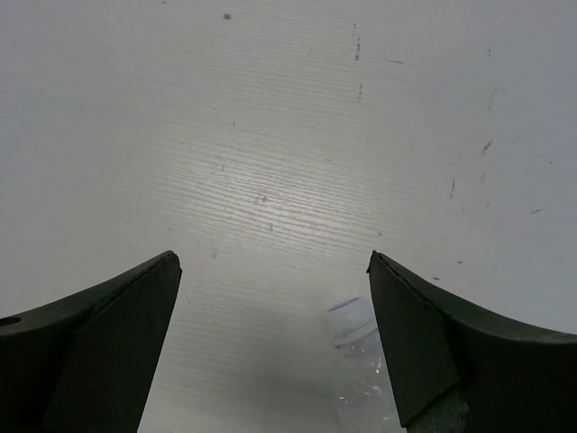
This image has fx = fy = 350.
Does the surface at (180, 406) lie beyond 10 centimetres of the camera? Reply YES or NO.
YES
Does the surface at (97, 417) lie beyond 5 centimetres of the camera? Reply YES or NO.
YES
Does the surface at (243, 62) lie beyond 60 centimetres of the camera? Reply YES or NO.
NO
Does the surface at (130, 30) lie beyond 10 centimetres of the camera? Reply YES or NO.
YES
